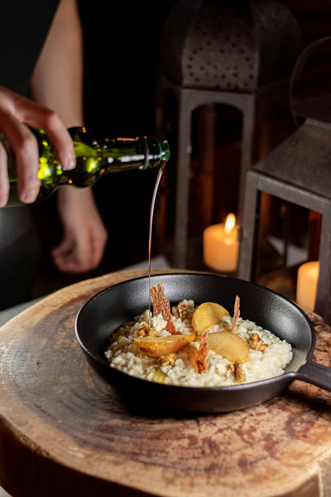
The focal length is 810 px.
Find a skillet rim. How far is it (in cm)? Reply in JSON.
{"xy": [217, 388], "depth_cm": 66.7}
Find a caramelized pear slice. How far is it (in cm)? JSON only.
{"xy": [162, 344], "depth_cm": 72.9}
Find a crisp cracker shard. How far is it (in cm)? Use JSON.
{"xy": [163, 307], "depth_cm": 79.4}
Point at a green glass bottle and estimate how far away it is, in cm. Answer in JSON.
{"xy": [88, 160], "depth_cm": 81.5}
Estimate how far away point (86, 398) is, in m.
0.737
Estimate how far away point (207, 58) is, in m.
1.016
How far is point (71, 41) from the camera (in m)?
1.139
